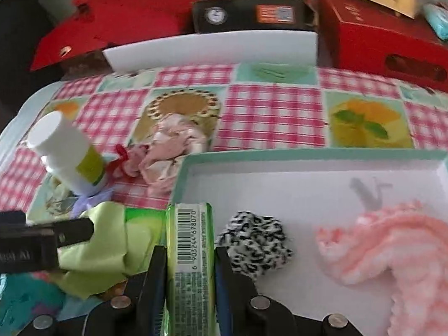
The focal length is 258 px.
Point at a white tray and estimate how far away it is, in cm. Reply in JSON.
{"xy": [315, 184], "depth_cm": 21.9}
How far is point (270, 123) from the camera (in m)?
0.275
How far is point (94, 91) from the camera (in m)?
0.417
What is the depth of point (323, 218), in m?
0.201
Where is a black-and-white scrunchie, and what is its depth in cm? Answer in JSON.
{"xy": [255, 242], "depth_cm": 18.0}
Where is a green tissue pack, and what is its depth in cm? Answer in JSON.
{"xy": [191, 267], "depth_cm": 10.0}
